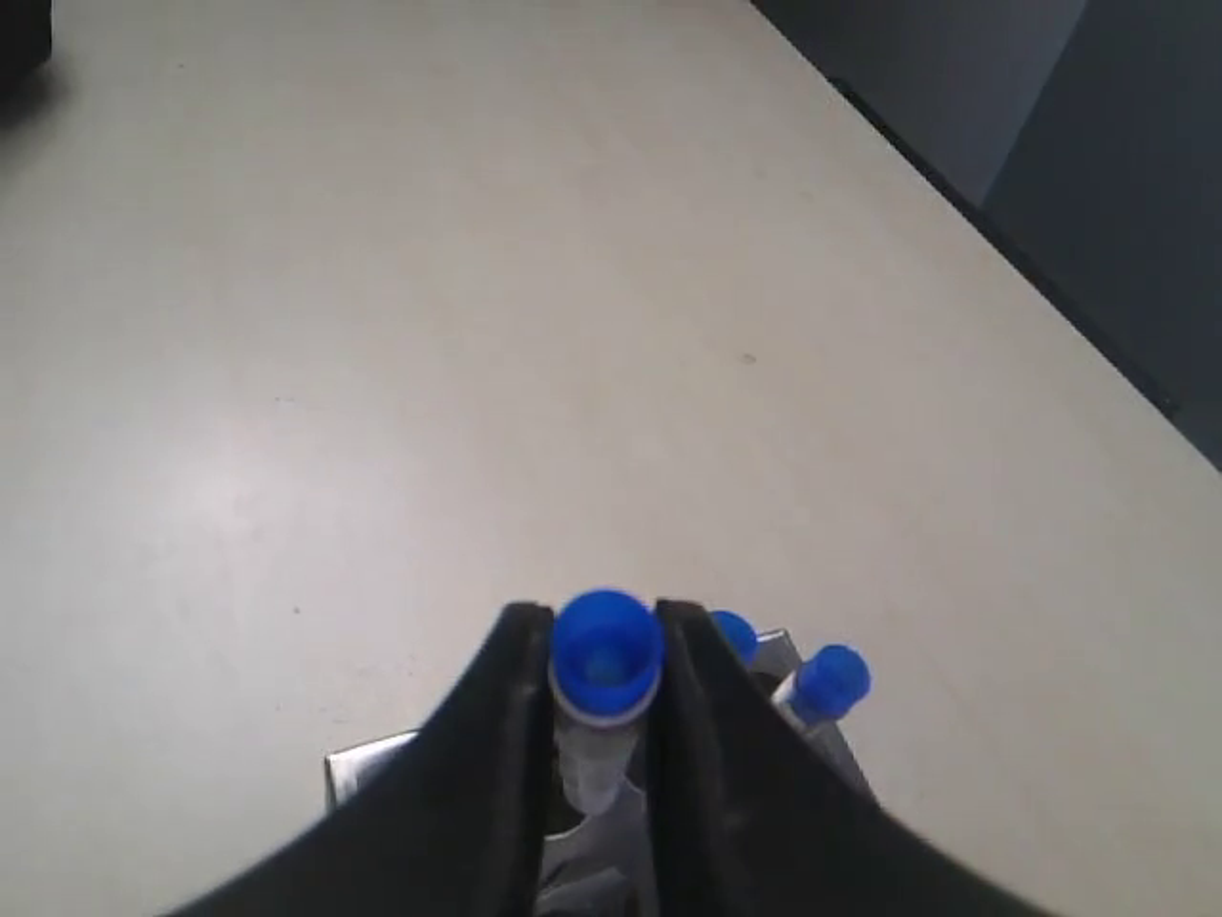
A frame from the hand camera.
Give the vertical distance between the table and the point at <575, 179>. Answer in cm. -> 0.0 cm
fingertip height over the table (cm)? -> 17.0 cm
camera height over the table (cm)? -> 27.6 cm
